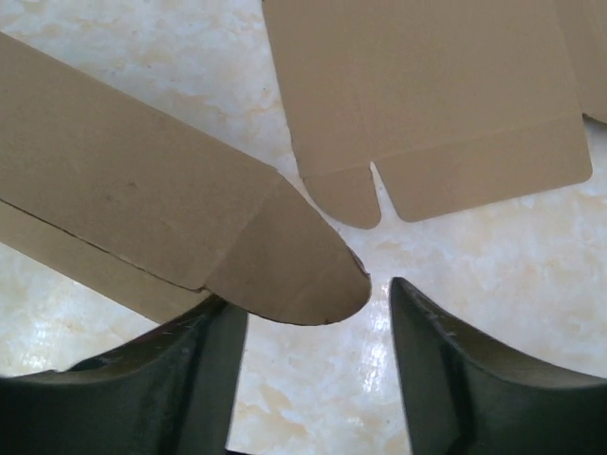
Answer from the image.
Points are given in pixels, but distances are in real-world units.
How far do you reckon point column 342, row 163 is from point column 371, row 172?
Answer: Around 2.5 centimeters
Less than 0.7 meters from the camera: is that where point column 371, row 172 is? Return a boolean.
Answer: True
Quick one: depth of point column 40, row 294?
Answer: Around 31.7 centimeters
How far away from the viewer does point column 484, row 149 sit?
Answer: Around 33.1 centimeters
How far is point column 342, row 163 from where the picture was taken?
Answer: Around 33.4 centimeters
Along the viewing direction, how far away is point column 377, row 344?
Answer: Around 31.9 centimeters
